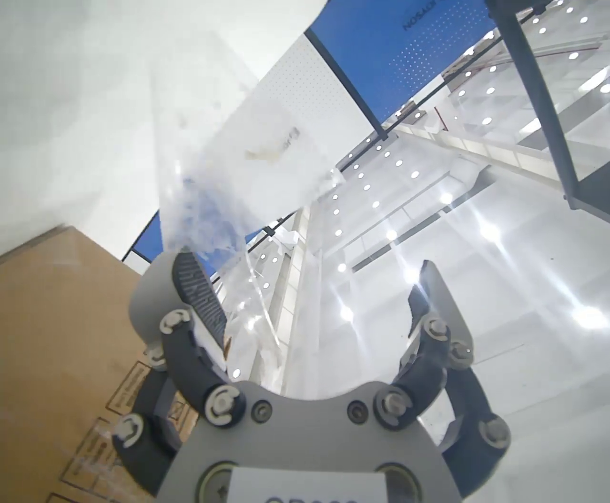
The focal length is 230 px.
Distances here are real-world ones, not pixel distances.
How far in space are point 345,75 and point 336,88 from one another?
11.4cm

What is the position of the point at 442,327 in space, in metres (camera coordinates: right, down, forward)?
(0.047, 0.027, 0.079)

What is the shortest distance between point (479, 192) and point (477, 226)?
828mm

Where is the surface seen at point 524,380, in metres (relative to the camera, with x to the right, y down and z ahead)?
(3.714, 2.219, 3.615)

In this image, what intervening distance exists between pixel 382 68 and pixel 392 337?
4.165 m

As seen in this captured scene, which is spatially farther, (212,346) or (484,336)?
(484,336)

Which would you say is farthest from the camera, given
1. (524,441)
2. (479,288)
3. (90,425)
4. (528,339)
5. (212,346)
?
(479,288)

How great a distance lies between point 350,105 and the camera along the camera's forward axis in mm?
1907

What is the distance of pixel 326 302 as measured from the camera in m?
5.693

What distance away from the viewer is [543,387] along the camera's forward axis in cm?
340.3

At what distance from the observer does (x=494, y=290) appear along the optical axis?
449.5 centimetres

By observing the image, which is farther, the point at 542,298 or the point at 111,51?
the point at 542,298

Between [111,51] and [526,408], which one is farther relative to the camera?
[526,408]

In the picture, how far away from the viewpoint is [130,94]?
120mm

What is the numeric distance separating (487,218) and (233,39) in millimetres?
6193

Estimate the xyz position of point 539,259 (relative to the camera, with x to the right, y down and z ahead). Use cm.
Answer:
(442.1, 14.1, 411.8)

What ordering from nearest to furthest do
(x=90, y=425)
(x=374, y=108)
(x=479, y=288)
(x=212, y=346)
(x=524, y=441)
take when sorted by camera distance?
(x=212, y=346), (x=90, y=425), (x=374, y=108), (x=524, y=441), (x=479, y=288)

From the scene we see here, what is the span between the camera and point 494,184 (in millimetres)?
4890

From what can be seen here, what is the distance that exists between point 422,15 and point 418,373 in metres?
2.460

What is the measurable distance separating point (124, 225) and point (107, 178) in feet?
0.443

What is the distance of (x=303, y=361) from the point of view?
198.33 inches

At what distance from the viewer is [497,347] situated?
4095mm

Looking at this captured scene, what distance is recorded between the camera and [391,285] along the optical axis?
5004 mm
